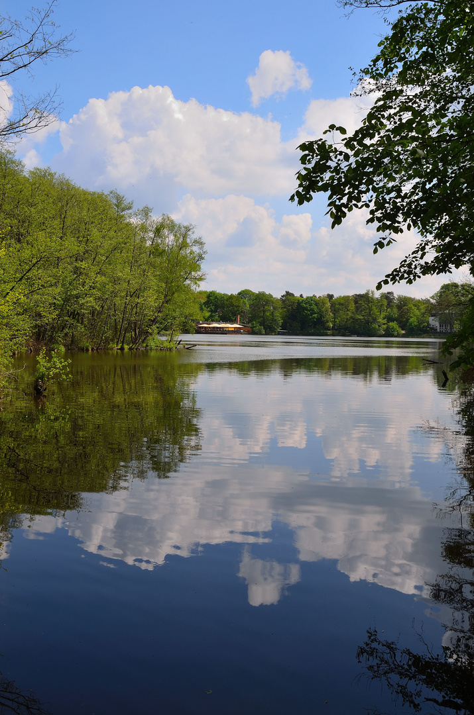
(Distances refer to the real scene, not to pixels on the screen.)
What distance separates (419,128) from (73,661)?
732cm

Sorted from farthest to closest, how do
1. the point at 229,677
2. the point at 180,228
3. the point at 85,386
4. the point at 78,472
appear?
1. the point at 180,228
2. the point at 85,386
3. the point at 78,472
4. the point at 229,677

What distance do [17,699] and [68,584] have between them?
5.76 feet

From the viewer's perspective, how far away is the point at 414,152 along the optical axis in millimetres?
6090

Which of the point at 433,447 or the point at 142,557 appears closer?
the point at 142,557

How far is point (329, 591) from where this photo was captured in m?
5.92

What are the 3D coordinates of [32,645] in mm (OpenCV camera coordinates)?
(-1954, 2756, 4785)

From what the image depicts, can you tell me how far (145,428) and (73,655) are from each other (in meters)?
10.1

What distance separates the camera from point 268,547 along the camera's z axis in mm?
7062

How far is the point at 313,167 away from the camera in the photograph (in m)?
6.78

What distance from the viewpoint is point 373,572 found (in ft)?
21.2

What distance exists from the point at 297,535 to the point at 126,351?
48.0m

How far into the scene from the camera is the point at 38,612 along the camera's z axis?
17.4ft

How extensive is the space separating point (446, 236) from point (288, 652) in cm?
703

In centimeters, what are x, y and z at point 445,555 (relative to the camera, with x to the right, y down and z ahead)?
(288, 275, 693)

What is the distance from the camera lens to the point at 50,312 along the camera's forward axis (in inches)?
1425

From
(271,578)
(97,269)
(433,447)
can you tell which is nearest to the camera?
(271,578)

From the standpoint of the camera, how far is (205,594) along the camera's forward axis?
5.76 metres

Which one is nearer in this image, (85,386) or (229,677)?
(229,677)

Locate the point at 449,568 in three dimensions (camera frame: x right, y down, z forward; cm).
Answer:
(279, 276, 655)

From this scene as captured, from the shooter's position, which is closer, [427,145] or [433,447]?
[427,145]

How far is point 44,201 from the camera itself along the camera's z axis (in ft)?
126

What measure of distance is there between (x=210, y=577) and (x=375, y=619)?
1.98m
